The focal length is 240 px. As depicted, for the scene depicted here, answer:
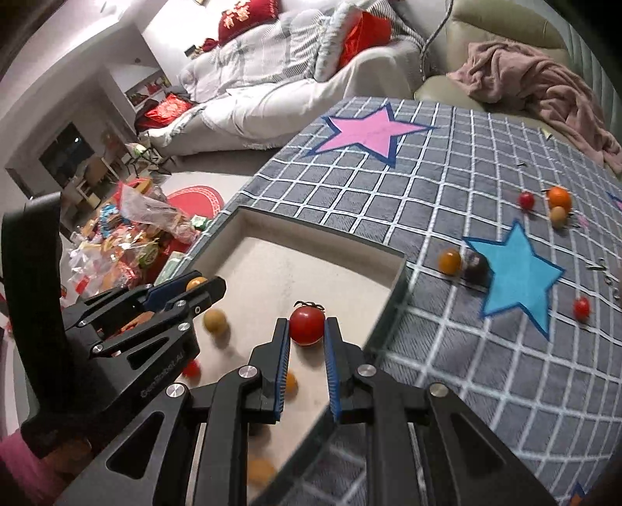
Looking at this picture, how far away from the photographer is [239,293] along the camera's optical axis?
0.813ft

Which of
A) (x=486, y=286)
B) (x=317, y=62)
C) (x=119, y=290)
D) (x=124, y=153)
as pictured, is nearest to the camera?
(x=119, y=290)

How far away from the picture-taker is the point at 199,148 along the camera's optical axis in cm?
166.6

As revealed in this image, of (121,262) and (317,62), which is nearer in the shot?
(121,262)

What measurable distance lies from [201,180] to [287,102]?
1.109m

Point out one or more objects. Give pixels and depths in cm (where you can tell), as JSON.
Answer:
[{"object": "pink star", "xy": [369, 132], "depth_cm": 35.6}, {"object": "red tomato", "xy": [307, 326], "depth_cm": 11.3}, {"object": "grey checked cloth", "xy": [447, 187], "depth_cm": 24.2}, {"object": "blue star", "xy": [513, 273]}]

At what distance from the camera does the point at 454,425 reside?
0.158 ft

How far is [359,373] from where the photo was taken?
75 millimetres

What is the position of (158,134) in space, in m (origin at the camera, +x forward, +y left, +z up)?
(1.745, 1.438, 1.281)

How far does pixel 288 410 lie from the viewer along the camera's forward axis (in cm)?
16.9

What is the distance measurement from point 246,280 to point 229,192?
1.369 meters

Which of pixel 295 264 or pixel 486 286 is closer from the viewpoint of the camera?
pixel 486 286

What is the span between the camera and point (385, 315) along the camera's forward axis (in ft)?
0.553

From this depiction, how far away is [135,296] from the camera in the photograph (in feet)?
0.472

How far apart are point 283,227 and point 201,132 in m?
1.668

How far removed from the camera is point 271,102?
0.983 metres

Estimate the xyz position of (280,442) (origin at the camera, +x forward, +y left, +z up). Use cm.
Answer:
(15.4, 2.0, -14.2)

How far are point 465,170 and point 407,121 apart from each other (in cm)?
17.1
